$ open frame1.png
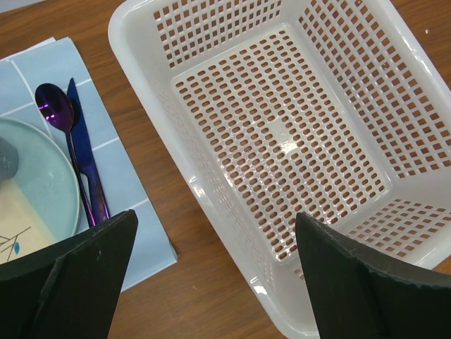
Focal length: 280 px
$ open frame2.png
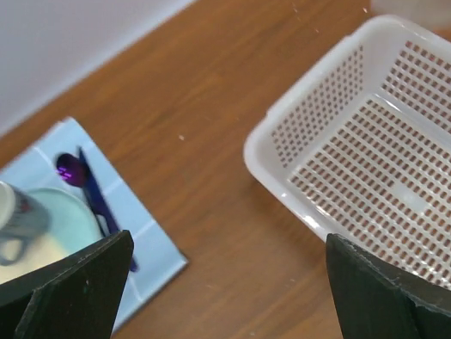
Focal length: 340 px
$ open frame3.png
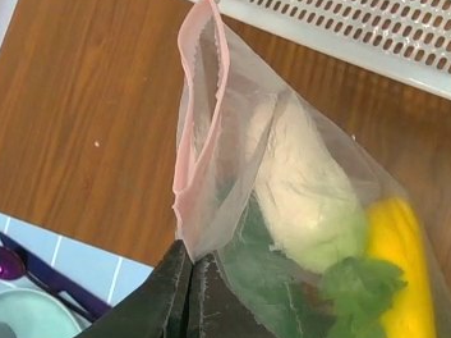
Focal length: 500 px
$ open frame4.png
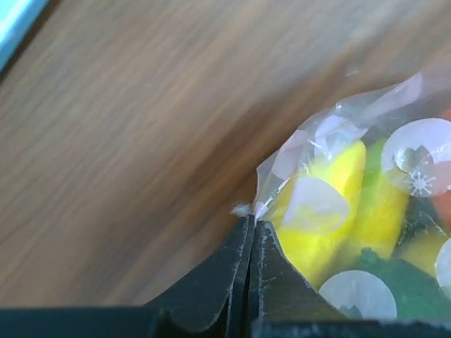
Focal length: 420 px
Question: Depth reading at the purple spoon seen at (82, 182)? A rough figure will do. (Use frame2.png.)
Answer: around 498 mm

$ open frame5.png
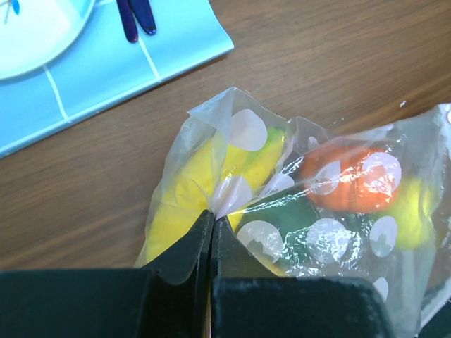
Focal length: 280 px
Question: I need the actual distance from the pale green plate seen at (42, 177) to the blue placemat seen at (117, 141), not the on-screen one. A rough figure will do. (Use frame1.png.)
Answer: around 89 mm

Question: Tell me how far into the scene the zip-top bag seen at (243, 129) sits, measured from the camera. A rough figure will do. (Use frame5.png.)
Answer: around 169 mm

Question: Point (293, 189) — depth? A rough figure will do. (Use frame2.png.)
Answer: around 446 mm

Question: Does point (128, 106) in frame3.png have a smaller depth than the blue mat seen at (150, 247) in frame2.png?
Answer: no

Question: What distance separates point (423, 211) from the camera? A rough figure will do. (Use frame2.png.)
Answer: around 402 mm

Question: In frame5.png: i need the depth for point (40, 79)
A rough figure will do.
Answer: around 226 mm

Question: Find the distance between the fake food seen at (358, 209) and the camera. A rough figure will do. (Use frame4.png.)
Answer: around 132 mm

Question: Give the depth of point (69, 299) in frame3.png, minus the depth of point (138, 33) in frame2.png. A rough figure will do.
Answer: -82 mm

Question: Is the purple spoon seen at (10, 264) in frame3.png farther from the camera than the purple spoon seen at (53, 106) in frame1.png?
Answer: yes

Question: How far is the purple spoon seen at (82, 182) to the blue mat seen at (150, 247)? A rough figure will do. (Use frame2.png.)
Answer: around 147 mm

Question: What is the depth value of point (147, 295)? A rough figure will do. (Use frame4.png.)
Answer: around 205 mm

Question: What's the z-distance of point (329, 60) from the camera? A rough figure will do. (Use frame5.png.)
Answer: around 275 mm

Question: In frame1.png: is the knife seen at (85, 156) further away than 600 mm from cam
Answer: no

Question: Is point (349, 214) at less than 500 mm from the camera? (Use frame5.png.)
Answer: yes

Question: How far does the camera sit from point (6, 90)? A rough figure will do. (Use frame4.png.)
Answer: around 181 mm

